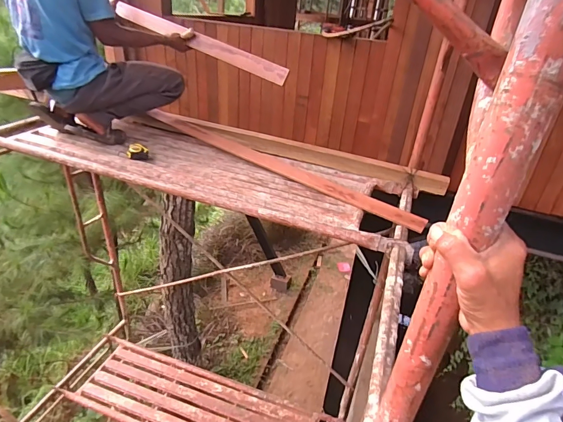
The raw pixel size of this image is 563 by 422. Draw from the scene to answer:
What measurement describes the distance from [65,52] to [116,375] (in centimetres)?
209.3

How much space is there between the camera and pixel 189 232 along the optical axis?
9.072 ft

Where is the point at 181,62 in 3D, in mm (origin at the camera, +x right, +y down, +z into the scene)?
(-561, -838, 2053)

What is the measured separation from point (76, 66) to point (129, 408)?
2.061 m

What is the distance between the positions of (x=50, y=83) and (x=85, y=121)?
182mm

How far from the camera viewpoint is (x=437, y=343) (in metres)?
0.370

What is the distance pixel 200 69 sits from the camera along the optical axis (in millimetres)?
2048

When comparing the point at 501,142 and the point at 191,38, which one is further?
the point at 191,38

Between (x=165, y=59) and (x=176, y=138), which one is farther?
(x=165, y=59)

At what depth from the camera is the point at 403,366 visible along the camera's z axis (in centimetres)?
40.8

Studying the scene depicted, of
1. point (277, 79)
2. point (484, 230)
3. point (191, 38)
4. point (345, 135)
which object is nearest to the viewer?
point (484, 230)

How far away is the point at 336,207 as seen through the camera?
130.2 cm

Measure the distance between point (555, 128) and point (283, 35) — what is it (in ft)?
4.389

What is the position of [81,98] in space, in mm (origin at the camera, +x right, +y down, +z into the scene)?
(-823, -462, 1508)

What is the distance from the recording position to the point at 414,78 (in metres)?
1.617

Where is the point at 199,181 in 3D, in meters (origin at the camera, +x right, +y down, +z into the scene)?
(-0.309, -0.111, 1.381)

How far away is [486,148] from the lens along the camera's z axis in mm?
281

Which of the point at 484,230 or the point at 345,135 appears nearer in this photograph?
the point at 484,230

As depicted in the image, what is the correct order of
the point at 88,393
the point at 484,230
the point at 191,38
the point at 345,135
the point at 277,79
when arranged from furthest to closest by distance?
the point at 88,393 → the point at 345,135 → the point at 191,38 → the point at 277,79 → the point at 484,230

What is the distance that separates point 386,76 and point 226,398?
216.4 centimetres

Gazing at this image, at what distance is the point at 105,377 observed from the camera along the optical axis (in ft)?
8.098

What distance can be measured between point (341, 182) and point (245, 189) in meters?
0.431

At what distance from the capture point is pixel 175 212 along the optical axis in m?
2.686
